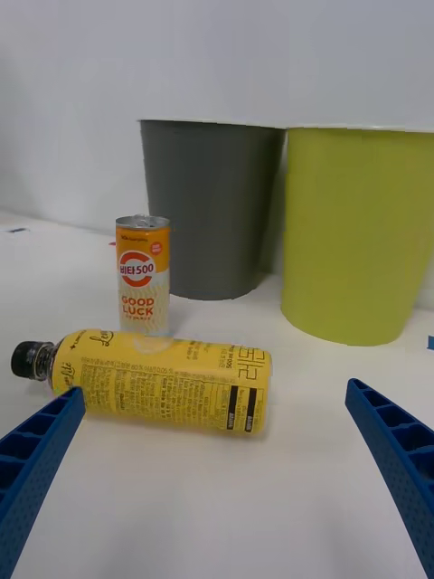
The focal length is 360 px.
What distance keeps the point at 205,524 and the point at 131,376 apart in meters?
0.105

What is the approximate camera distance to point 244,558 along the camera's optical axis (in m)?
0.195

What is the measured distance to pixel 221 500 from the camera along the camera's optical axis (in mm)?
226

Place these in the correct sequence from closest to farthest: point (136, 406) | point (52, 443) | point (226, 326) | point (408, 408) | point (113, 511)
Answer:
1. point (52, 443)
2. point (113, 511)
3. point (136, 406)
4. point (408, 408)
5. point (226, 326)

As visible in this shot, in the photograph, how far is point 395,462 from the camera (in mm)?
102

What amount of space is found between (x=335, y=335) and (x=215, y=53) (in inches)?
17.58

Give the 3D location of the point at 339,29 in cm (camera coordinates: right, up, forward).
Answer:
(15.7, 33.2, 44.7)

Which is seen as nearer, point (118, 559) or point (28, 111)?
point (118, 559)

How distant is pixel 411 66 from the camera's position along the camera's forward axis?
0.427m

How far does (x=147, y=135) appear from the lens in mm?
435

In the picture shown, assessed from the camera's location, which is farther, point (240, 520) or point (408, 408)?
point (408, 408)

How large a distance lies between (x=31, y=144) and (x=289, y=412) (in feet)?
2.671

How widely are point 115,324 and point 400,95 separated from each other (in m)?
0.455

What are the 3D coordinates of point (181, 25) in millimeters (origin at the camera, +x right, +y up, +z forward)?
(-53, 405, 538)

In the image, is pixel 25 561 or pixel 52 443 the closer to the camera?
pixel 52 443

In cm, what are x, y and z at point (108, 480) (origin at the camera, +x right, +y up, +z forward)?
(-7.1, -12.7, 23.4)

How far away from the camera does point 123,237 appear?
0.326m

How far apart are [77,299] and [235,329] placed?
218 mm

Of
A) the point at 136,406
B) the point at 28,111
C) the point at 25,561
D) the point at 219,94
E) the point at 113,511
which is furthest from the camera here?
the point at 28,111

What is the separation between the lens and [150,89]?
0.601m

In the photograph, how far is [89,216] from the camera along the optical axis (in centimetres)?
78.7

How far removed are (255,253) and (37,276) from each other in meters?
0.334

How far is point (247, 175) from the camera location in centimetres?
42.8
